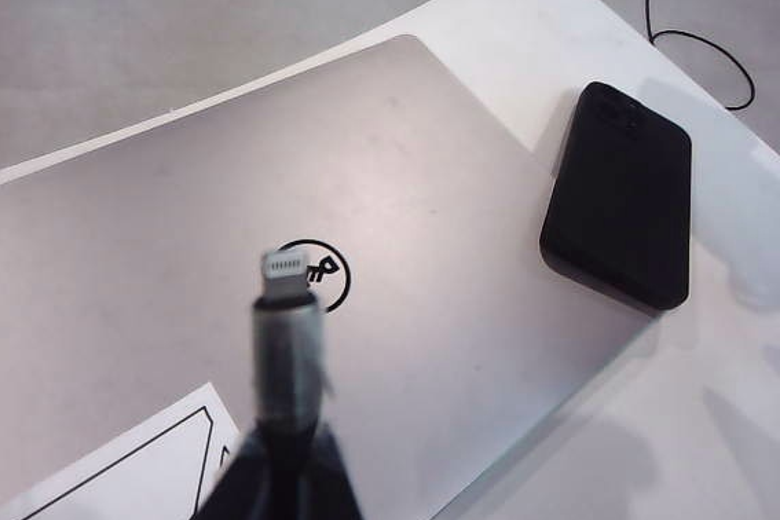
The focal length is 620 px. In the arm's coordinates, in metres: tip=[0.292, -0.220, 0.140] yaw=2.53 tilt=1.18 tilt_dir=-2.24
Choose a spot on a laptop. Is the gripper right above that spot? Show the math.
Laptop: at (84, 290)
Spot straight below the gripper: (290, 447)
Gap right in the picture ≈ -0.085 m
Gap up in the picture ≈ 0.107 m
Picture right, in the arm's axes = (cos(yaw), sin(yaw)) = (cos(2.53), sin(2.53)) = (-0.819, 0.574)
Picture up, in the arm's axes = (-sin(yaw), cos(yaw)) = (-0.574, -0.819)
Move = gap right × picture right + gap up × picture up = -0.085 × (-0.819, 0.574) + 0.107 × (-0.574, -0.819) = (0.008, -0.136) m
Target = tip + move = (0.292, -0.220) + (0.008, -0.136) = (0.300, -0.356) m
Length of the move = √(0.008² + (-0.136)²) = 0.136 m
Lined up (within 0.02 m)? 0.136 ≥ 0.02, so no
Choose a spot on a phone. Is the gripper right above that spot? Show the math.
Phone: at (616, 226)
Spot straight below the gripper: (290, 447)
Gap right in the picture ≈ 0.180 m
Gap up in the picture ≈ 0.176 m
Picture right, in the arm's axes = (cos(yaw), sin(yaw)) = (cos(2.53), sin(2.53)) = (-0.819, 0.574)
Picture up, in the arm's axes = (-sin(yaw), cos(yaw)) = (-0.574, -0.819)
Move = gap right × picture right + gap up × picture up = 0.180 × (-0.819, 0.574) + 0.176 × (-0.574, -0.819) = (-0.248, -0.041) m
Target = tip + move = (0.292, -0.220) + (-0.248, -0.041) = (0.044, -0.261) m
Length of the move = √((-0.248)² + (-0.041)²) = 0.251 m
Lined up (within 0.02 m)? 0.251 ≥ 0.02, so no
